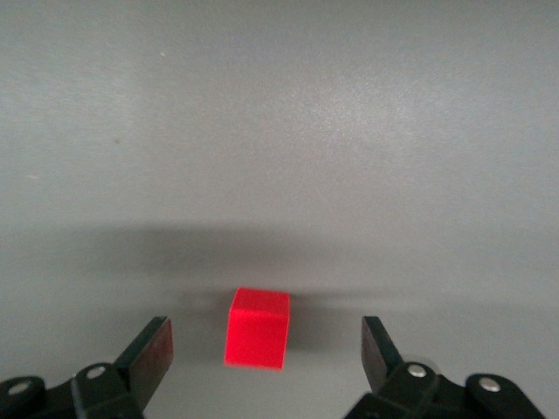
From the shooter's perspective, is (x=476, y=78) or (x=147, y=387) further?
(x=476, y=78)

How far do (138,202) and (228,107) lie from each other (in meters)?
0.086

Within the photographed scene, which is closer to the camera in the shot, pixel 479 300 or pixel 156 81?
pixel 156 81

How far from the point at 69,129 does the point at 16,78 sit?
4.4 centimetres

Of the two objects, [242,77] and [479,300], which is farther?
[479,300]

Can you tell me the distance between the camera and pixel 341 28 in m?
0.211

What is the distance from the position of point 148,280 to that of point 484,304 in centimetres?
23.3

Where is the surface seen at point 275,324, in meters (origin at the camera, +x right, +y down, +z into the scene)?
(-0.004, 0.065, 0.195)

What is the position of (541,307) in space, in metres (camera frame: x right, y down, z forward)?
(0.182, 0.068, 0.235)

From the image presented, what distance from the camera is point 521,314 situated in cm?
23.6

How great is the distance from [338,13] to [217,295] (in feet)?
0.654

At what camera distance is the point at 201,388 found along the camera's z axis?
241 millimetres

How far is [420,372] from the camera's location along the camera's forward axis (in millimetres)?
102

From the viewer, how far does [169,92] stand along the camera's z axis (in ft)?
0.704

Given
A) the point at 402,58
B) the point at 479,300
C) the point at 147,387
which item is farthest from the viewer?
the point at 479,300

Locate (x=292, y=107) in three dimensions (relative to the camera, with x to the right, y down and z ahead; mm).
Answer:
(7, -66, 216)

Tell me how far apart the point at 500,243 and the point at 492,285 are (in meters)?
0.029

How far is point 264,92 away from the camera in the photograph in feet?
0.705

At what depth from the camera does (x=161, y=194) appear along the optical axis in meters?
0.222

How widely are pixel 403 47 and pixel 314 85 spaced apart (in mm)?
61

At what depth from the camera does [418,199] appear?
225 mm

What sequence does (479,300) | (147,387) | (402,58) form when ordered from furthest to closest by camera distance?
(479,300) > (402,58) > (147,387)

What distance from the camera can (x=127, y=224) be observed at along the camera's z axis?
0.225 meters
